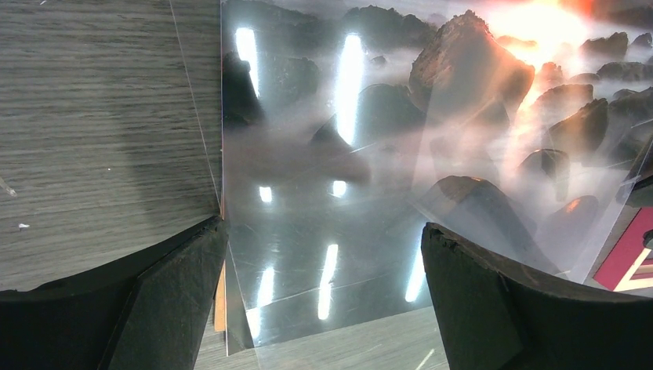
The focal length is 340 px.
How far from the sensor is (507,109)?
182mm

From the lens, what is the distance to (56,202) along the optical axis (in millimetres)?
125

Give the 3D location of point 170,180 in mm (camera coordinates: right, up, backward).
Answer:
(-63, 2, -137)

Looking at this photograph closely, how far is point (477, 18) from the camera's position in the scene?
5.91 inches

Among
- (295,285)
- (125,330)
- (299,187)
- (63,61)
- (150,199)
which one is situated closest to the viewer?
(125,330)

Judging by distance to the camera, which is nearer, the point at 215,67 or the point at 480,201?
the point at 215,67

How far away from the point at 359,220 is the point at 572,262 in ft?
0.79

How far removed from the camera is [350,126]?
0.498ft

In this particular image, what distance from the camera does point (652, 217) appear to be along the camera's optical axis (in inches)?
11.77

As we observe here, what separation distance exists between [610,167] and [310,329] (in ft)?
0.81

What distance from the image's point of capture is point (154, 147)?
0.13 metres

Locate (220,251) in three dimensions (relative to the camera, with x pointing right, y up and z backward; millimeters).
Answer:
(-47, -29, -149)

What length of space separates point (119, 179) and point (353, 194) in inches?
4.01

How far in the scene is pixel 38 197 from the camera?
122 mm

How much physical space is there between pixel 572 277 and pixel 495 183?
0.617ft

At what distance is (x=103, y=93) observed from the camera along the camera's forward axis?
0.378 ft

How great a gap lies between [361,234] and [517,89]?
4.46 inches

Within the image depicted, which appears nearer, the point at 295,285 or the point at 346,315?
the point at 295,285

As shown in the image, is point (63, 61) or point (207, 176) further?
point (207, 176)

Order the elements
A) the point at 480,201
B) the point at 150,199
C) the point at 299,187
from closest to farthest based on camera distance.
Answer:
the point at 150,199, the point at 299,187, the point at 480,201

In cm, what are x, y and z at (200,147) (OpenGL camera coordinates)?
(-5.1, 1.5, -13.6)

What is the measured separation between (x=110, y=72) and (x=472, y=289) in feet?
0.44

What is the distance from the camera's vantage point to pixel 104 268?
0.09 m
